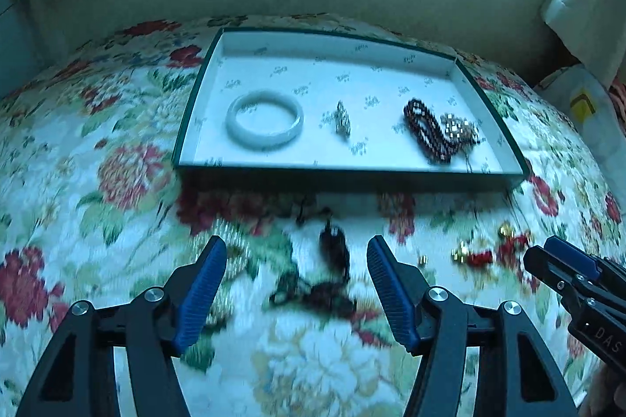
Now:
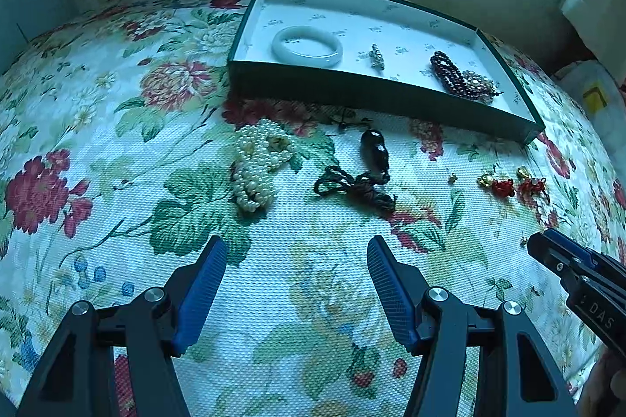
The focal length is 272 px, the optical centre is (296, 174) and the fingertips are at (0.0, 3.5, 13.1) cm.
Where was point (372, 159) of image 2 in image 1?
[332, 259]
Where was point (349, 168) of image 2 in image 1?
[307, 270]
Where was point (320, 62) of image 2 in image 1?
[278, 139]
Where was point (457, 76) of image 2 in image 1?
[434, 127]
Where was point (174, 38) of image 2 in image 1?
[129, 111]
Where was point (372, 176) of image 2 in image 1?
[330, 283]
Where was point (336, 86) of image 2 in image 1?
[291, 179]
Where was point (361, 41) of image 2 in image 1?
[326, 98]
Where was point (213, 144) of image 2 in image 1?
[169, 251]
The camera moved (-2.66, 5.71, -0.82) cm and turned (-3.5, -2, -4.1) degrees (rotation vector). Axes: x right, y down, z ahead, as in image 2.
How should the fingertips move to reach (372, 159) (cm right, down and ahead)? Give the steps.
In image 1: (332, 259)
Lens distortion: small
Without the rotation = (332, 259) rotated by (3.5, 2, 4.1) degrees = (335, 244)
Parallax in y = 244 − 159 = 85 px
Pixels from centre = 244 − 174 = 70 px
Depth = (focal length × move down − pixels from centre × move ahead) ÷ parallax = (272 × 5.71 − 70 × (-0.82)) ÷ 85 = (1553.12 − (-57.4)) ÷ 85 = 1610.52 ÷ 85 = 18.9 cm
Right of the camera = (x − centre x) × depth ÷ focal length = (372 − 296) × 18.9 ÷ 272 = 5.3 cm
Down from the camera = (y − centre y) × depth ÷ focal length = (159 − 174) × 18.9 ÷ 272 = -1.0 cm
Offset = (right, down, depth) − fingertips = (5.3, -1.0, 18.9) − (0.0, 3.5, 13.1) = (5.3, -4.5, 5.8) cm
Between the fingers? no
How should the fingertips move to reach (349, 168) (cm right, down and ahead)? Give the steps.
In image 1: (307, 270)
Lens distortion: small
Without the rotation = (307, 270) rotated by (3.5, 2, 4.1) degrees = (310, 253)
Parallax in y = 253 − 168 = 85 px
Pixels from centre = 253 − 174 = 79 px
Depth = (focal length × move down − pixels from centre × move ahead) ÷ parallax = (272 × 5.71 − 79 × (-0.82)) ÷ 85 = (1553.12 − (-64.78)) ÷ 85 = 1617.9 ÷ 85 = 19.0 cm
Right of the camera = (x − centre x) × depth ÷ focal length = (349 − 296) × 19.0 ÷ 272 = 3.7 cm
Down from the camera = (y − centre y) × depth ÷ focal length = (168 − 174) × 19.0 ÷ 272 = -0.4 cm
Offset = (right, down, depth) − fingertips = (3.7, -0.4, 19.0) − (0.0, 3.5, 13.1) = (3.7, -3.9, 5.9) cm
Between the fingers? no
